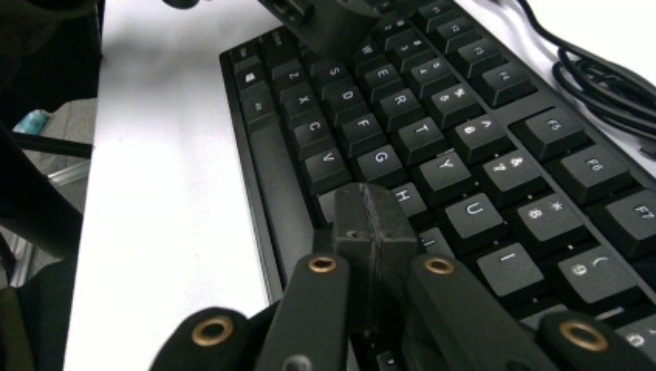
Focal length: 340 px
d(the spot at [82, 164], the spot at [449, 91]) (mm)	1403
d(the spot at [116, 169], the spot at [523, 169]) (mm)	201
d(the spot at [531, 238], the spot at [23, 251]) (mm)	1404
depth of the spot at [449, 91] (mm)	137
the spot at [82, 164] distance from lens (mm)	1192
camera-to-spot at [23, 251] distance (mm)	1051
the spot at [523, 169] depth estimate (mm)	112
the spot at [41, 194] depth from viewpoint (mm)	321
